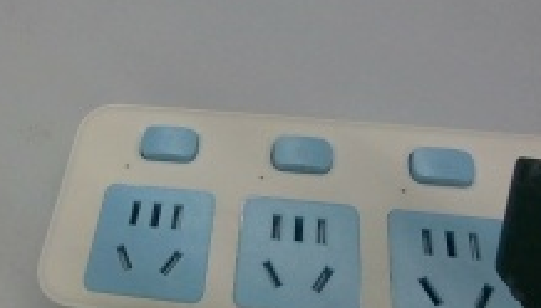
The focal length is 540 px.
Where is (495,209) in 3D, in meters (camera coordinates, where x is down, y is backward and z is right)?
(0.016, -0.170, 0.064)

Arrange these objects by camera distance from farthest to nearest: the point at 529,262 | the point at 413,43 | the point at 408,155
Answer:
the point at 413,43, the point at 408,155, the point at 529,262

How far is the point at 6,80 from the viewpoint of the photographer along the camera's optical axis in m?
0.220

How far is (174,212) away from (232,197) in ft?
0.059

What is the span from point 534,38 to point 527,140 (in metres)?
0.087

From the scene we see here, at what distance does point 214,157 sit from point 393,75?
0.323ft

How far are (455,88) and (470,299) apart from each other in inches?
4.15

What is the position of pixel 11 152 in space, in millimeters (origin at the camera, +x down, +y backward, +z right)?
(0, -201, -103)

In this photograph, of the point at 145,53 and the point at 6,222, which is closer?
the point at 6,222

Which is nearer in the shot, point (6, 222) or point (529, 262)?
point (529, 262)

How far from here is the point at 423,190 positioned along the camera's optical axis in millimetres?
172

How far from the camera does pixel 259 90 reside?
22.6 centimetres

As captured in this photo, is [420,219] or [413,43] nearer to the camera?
[420,219]

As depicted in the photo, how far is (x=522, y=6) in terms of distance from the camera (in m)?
0.263

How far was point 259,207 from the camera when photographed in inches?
6.45

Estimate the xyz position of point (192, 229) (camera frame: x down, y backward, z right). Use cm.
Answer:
(2.2, -15.8, -2.3)

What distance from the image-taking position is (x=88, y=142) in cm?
17.2

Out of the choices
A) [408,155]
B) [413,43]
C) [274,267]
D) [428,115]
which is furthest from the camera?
[413,43]

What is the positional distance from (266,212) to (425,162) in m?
0.051

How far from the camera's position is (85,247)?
153mm

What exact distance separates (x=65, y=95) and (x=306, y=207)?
0.385 ft

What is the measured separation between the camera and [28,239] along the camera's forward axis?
182mm

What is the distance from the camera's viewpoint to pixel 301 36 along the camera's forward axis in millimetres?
244
